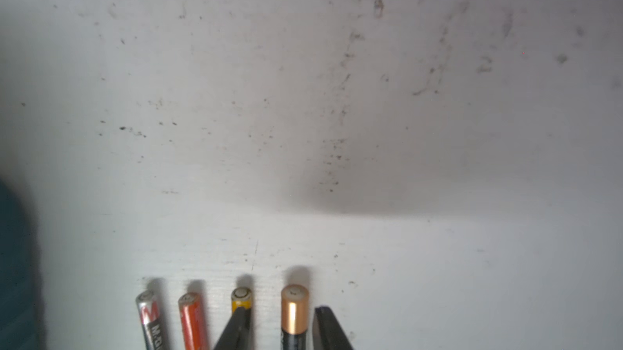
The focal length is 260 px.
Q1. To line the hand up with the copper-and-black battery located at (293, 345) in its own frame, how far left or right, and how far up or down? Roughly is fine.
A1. Move the gripper 1 centimetre right and 4 centimetres down.

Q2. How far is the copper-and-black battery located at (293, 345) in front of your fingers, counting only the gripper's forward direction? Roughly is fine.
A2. About 2 centimetres along the axis.

